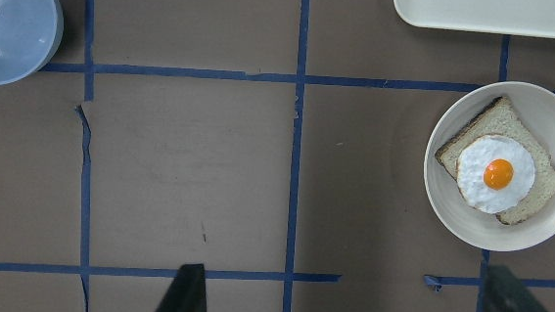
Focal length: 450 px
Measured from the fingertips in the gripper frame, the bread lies 21 cm right, 1 cm up and 37 cm forward.
